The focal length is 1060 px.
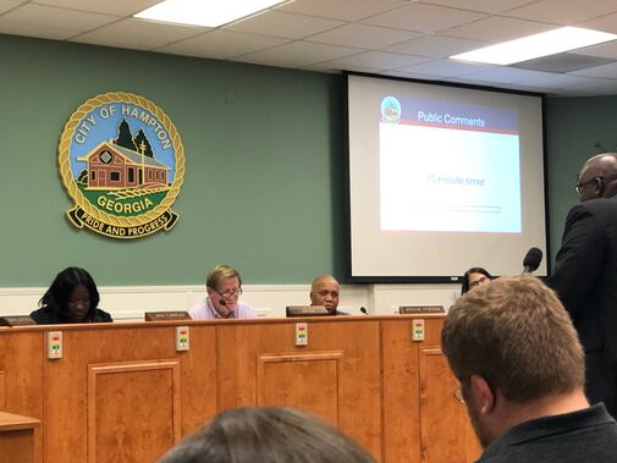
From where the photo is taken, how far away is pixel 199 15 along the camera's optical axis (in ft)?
22.1

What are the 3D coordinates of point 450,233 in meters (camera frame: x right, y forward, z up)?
(1.19, 8.90, -0.02)

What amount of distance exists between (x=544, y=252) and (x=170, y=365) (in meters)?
5.33

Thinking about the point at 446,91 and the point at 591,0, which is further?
the point at 446,91

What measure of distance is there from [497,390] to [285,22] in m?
5.37

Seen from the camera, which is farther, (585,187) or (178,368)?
(178,368)

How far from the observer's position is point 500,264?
9.21m

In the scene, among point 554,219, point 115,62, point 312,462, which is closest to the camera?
point 312,462

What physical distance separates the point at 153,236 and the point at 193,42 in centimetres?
143

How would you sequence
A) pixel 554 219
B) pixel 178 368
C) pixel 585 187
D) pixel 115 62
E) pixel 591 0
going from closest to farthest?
pixel 585 187 → pixel 178 368 → pixel 591 0 → pixel 115 62 → pixel 554 219

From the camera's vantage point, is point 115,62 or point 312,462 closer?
point 312,462

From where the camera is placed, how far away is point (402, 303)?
8.64 metres

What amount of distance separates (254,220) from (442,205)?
1.68 metres

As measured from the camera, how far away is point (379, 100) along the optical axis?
860cm

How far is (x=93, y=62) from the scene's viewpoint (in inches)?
297

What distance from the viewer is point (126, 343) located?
4.85 metres

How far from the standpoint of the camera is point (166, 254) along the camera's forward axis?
7770mm

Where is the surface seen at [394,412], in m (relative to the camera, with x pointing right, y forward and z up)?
(0.44, 5.45, -0.93)

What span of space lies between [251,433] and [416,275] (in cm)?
807

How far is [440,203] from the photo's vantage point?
8864mm

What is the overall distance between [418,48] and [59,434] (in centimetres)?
423

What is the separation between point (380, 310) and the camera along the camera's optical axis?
8476mm

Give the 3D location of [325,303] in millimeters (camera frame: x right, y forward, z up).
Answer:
(112, 6953, -471)
